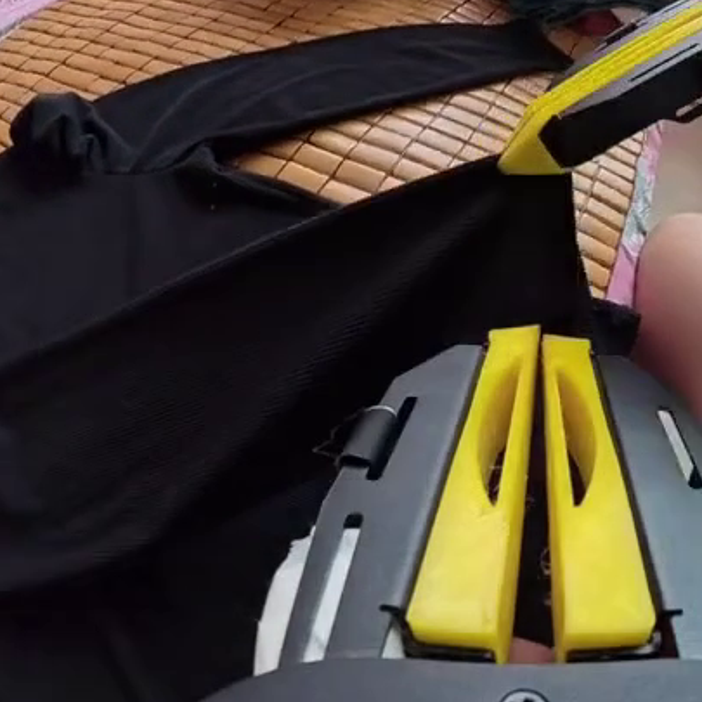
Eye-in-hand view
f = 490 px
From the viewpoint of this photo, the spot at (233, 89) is 44.9 cm away.
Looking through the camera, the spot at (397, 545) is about 7.3 cm away.
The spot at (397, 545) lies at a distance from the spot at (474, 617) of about 1.6 cm.
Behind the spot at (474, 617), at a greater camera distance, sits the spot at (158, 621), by 19.0 cm.
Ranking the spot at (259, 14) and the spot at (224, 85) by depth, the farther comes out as the spot at (259, 14).
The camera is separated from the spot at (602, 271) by 35.3 cm.
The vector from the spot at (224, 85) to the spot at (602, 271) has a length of 40.2 cm.
